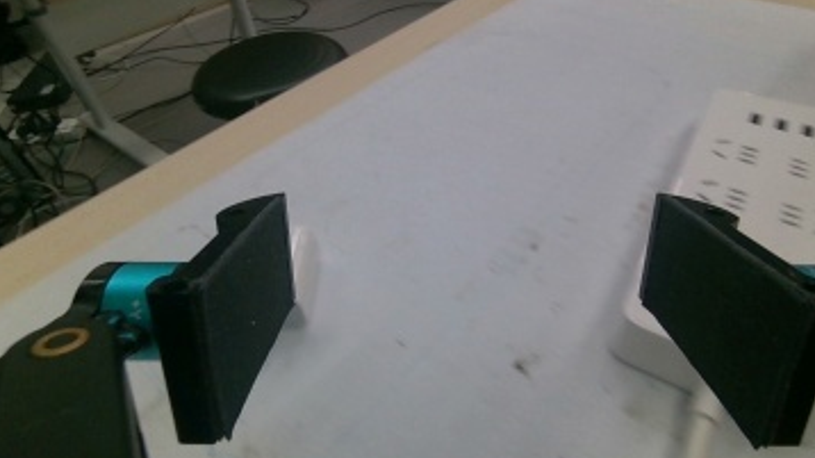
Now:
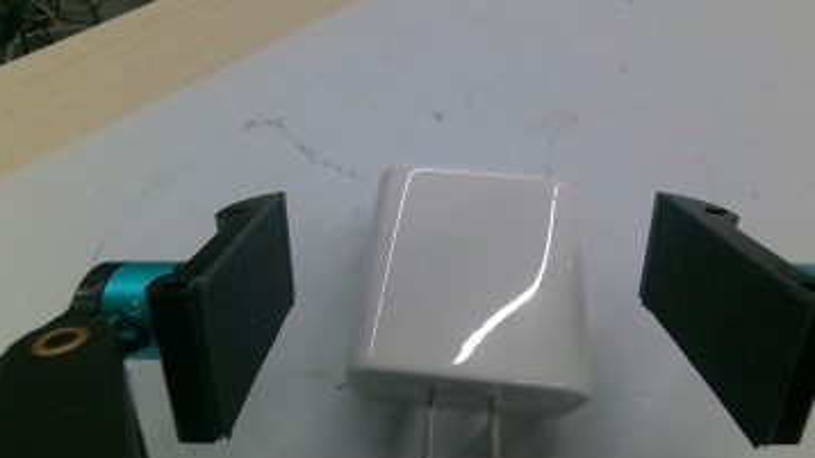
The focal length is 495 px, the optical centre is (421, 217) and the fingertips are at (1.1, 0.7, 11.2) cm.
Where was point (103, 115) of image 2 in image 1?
[104, 237]
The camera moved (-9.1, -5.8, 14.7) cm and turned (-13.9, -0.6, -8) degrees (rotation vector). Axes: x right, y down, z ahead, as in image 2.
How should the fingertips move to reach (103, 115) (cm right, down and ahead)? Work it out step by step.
Same point in image 1: (104, 237)
Lens distortion: small
With the camera's turn undone = (104, 237) rotated by (13.9, 0.6, 8) degrees = (110, 70)
Disparity in y = 70 − 115 = -45 px
Pixels from centre = 70 − 217 = -147 px
Depth = (focal length × move down − pixels from centre × move ahead) ÷ disparity = (495 × (-5.8) − (-147) × 14.7) ÷ (-45) = (-2871 − (-2160.9)) ÷ (-45) = -710.1 ÷ (-45) = 15.8 cm
Right of the camera ≈ -10.3 cm
Down from the camera ≈ -3.3 cm
From the fingertips = (right, down, depth) − fingertips = (-10.3, -3.3, 15.8) − (1.1, 0.7, 11.2) = (-11.4, -4.0, 4.6) cm
If I closed now, would that point be between the fingertips? no
